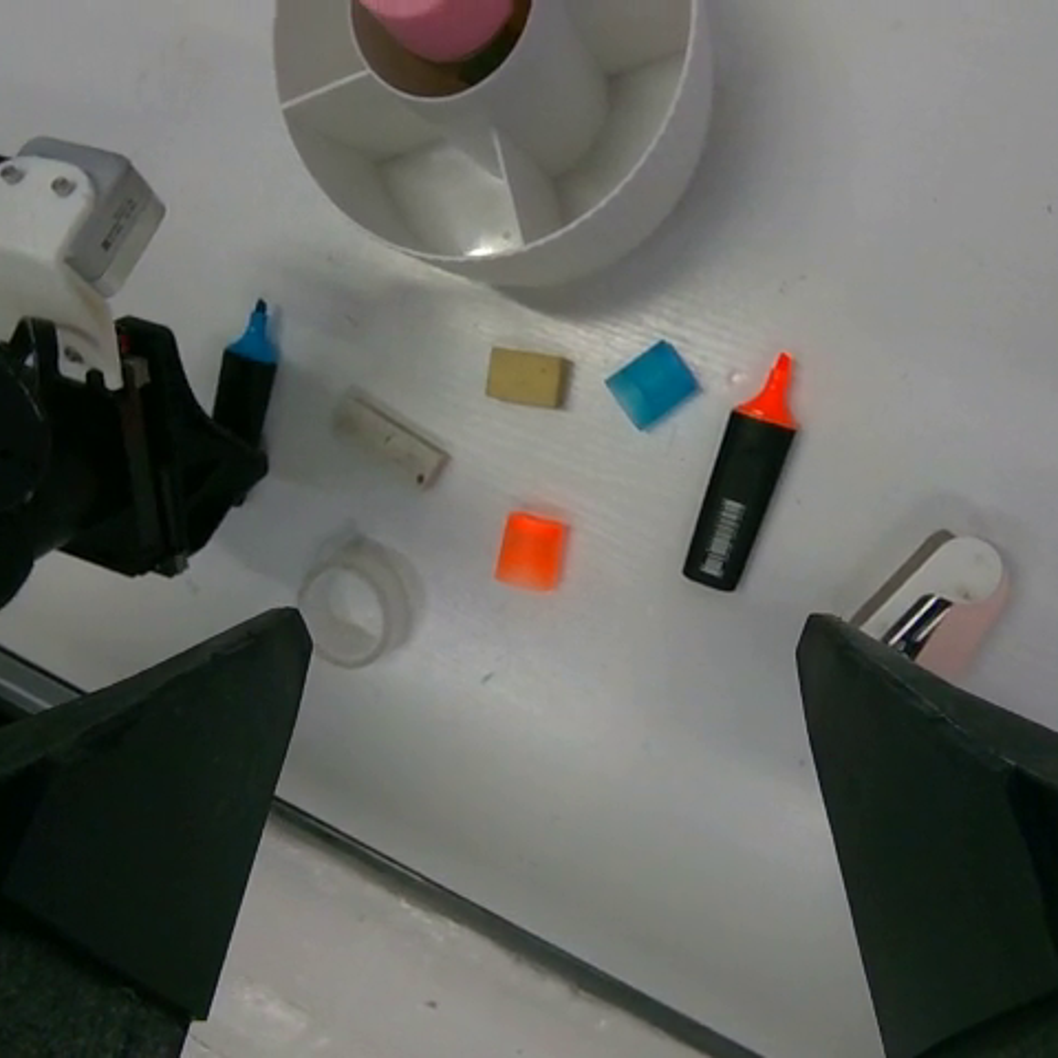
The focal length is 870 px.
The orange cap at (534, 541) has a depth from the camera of thirty-eight centimetres.
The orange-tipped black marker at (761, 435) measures three centimetres across.
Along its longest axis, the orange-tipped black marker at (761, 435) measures ten centimetres.
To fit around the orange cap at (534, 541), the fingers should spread three centimetres.
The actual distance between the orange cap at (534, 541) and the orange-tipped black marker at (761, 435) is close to eleven centimetres.
